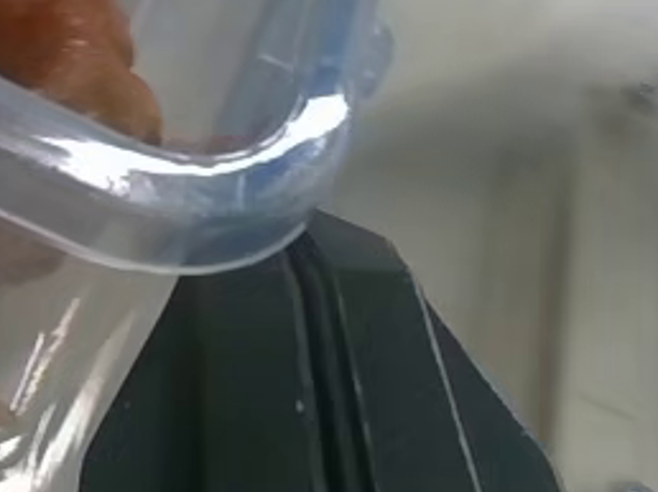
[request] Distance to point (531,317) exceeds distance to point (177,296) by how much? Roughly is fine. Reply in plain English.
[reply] Point (531,317) sits deeper in the scene than point (177,296), by 0.15 meters.
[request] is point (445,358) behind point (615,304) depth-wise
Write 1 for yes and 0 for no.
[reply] 0
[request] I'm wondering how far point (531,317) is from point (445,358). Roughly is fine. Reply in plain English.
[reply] The estimated distance from point (531,317) to point (445,358) is 0.15 meters.
